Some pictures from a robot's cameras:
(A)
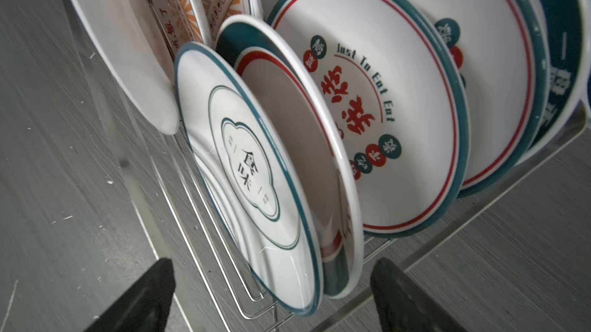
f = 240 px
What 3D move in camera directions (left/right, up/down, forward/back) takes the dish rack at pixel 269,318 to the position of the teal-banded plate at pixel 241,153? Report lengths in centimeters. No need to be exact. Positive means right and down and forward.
-2, -16, -8
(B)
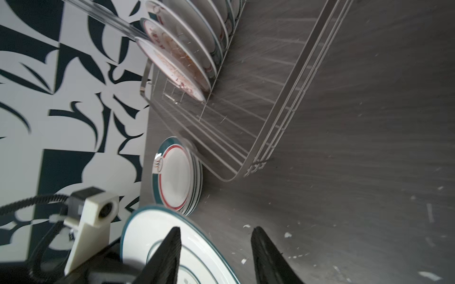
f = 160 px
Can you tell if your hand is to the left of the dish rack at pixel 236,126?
yes
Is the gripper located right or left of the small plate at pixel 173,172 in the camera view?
right
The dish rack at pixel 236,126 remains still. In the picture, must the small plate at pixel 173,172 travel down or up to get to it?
up
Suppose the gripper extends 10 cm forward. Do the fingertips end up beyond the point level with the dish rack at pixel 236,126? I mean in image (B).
no
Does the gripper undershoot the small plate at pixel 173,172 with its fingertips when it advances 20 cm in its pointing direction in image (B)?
yes
